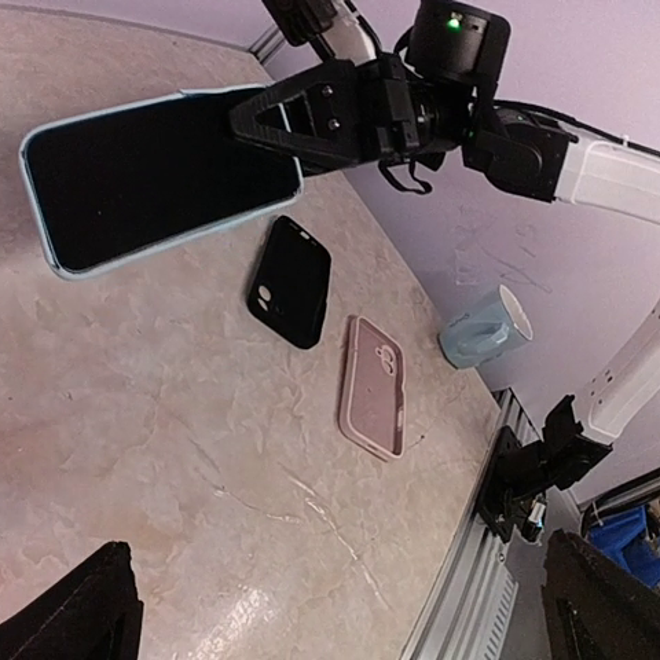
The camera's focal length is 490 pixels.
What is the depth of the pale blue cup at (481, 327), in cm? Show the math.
Real span: about 7.0 cm
Edge pixels: (472, 309), (496, 357)
Span in pixels = sqrt((496 - 472)^2 + (357 - 309)^2) = 54 px
Depth = focal length * real span / span in pixels = 490 * 7.0 / 54 = 63.5 cm
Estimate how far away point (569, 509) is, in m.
0.737
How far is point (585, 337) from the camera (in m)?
0.694
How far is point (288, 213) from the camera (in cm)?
53.3
